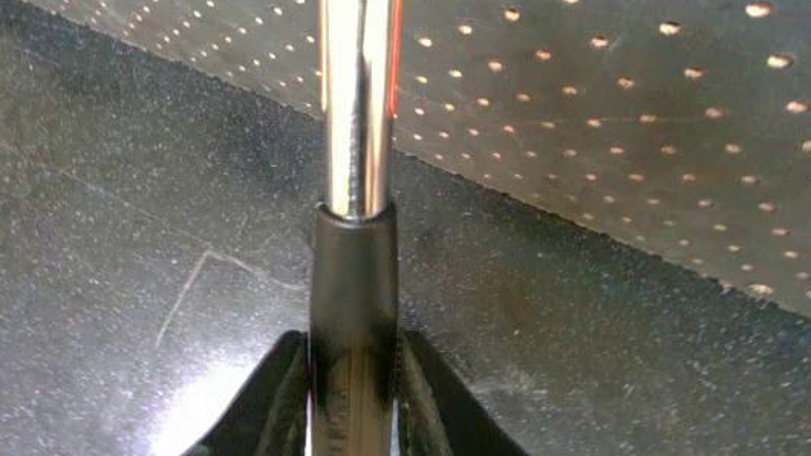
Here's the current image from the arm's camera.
to point at the chrome shaft at x=357, y=58 how must the gripper move in left right and up down
=> right: 0.1 centimeters and up: 5.7 centimeters
What depth would a depth sensor at the camera report for the chrome shaft at x=357, y=58?
=> 6.6 centimeters
